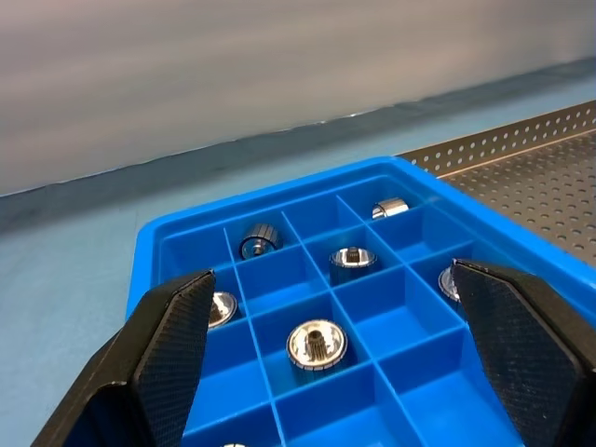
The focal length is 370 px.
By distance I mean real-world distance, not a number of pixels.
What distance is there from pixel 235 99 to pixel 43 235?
310 mm

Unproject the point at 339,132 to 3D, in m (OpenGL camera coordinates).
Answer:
(0.061, 0.142, -0.551)

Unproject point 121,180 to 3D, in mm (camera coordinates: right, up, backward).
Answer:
(-249, 66, -510)

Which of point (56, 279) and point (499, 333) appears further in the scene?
point (56, 279)

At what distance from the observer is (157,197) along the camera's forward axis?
1.481ft

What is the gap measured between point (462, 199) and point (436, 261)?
2.02 inches

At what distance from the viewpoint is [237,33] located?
497 mm

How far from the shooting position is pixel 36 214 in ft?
1.50

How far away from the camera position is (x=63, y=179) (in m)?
0.53

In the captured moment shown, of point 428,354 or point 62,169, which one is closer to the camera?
point 428,354

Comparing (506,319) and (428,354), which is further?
(428,354)

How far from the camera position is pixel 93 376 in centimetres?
6.1

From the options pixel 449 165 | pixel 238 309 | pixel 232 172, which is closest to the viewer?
pixel 238 309

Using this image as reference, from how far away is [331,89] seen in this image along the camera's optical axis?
1.898 ft

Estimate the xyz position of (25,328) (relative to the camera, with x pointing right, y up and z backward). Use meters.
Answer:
(-0.216, -0.080, -0.285)

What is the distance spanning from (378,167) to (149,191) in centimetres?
30.1

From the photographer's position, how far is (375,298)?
9.19 inches

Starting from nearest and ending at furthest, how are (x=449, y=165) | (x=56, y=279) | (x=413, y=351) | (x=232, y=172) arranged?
(x=413, y=351)
(x=56, y=279)
(x=449, y=165)
(x=232, y=172)

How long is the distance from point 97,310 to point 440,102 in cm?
57.4

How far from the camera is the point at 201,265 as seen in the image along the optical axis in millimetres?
298

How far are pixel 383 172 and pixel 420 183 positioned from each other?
0.05 metres

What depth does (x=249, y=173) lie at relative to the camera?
474 mm

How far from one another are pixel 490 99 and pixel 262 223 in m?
0.49
